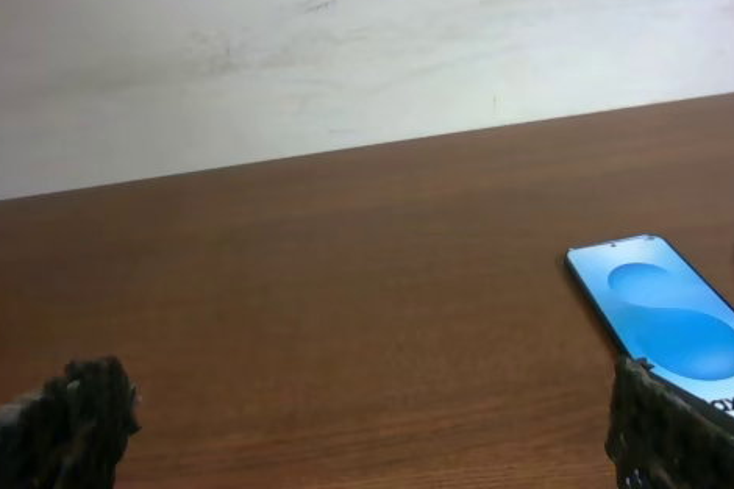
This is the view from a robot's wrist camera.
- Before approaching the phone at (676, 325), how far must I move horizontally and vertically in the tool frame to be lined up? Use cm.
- Move the gripper 18.0 cm right and 12.6 cm down.
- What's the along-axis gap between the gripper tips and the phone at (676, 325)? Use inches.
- 6.8 in.
